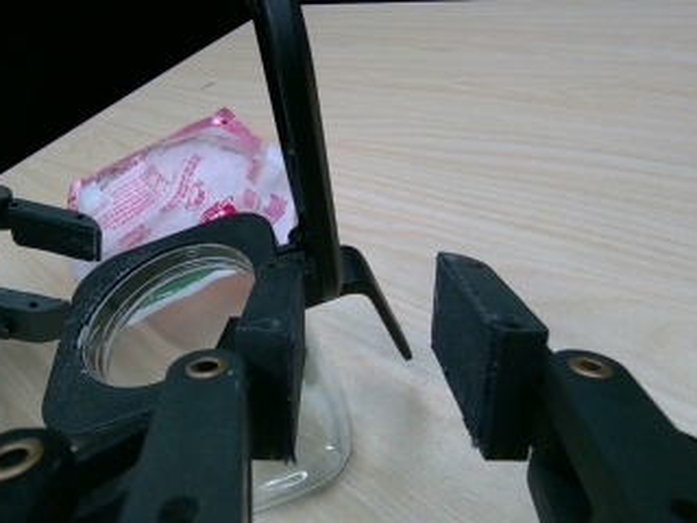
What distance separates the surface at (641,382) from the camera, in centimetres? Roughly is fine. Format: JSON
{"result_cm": 18}
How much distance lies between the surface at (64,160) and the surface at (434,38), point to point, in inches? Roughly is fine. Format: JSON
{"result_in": 15}
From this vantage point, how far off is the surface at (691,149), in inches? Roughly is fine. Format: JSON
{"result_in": 10}
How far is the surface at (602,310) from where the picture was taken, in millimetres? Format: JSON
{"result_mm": 203}
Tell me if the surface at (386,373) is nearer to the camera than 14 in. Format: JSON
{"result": true}
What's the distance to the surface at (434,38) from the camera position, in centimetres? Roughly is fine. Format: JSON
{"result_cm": 45}
